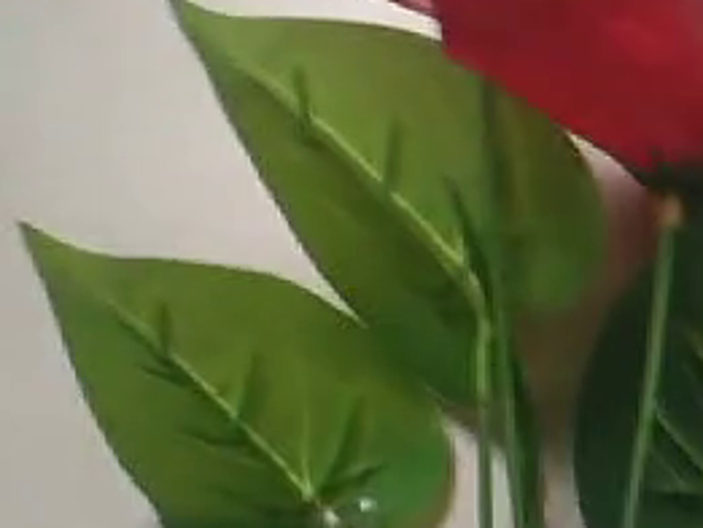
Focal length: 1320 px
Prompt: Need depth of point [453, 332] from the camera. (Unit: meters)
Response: roughly 0.303 m

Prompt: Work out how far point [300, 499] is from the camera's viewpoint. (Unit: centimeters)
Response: roughly 31.2 cm

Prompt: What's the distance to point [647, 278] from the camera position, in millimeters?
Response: roughly 297 mm

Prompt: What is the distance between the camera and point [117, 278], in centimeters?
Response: roughly 29.2 cm

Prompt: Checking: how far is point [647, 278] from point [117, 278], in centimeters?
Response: roughly 11.8 cm

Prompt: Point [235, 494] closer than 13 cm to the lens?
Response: no

